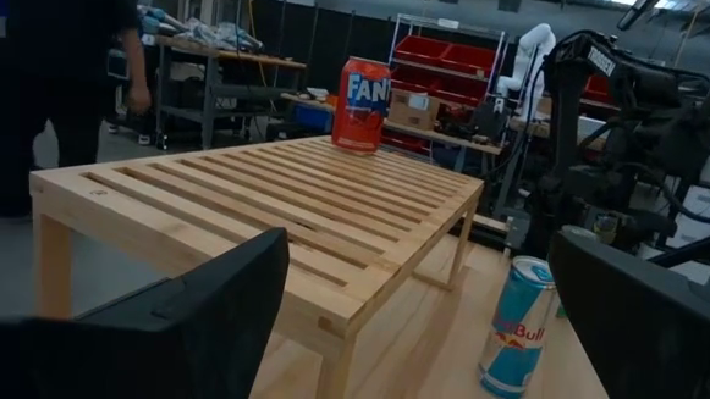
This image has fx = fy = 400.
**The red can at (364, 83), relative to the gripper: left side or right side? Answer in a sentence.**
Relative to the gripper, the red can at (364, 83) is on the left.

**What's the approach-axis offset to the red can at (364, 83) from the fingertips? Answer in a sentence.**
Along where the gripper points, the separation between its tips and the red can at (364, 83) is 41.4 centimetres.

